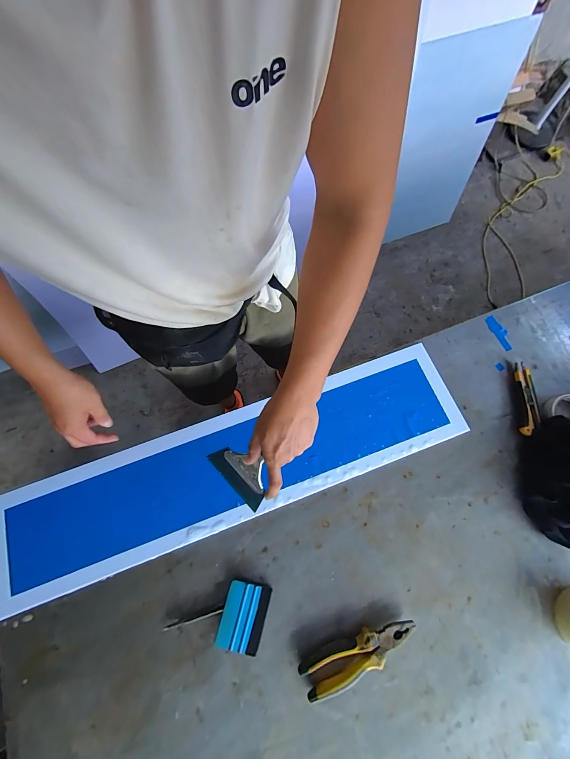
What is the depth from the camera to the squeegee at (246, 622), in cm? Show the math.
Edge pixels: (252, 582), (234, 653)
Actual size across the line of sight ~ 12.1 cm
Size in the image = sqrt((252 - 234)**2 + (653 - 582)**2) = 73 px
Focal length ~ 300 px
Distance from the camera = focal length * actual size / size in the image = 300 * 12.1 / 73 = 49.7 cm
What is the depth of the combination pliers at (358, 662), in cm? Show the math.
Edge pixels: (312, 686), (415, 628)
Actual size across the line of sight ~ 18.7 cm
Size in the image = sqrt((415 - 312)**2 + (686 - 628)**2) = 118 px
Distance from the camera = focal length * actual size / size in the image = 300 * 18.7 / 118 = 47.5 cm
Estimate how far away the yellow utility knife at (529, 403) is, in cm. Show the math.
Edge pixels: (522, 362), (528, 436)
Actual size across the line of sight ~ 14.9 cm
Size in the image = sqrt((528 - 522)**2 + (436 - 362)**2) = 74 px
Distance from the camera = focal length * actual size / size in the image = 300 * 14.9 / 74 = 60.4 cm
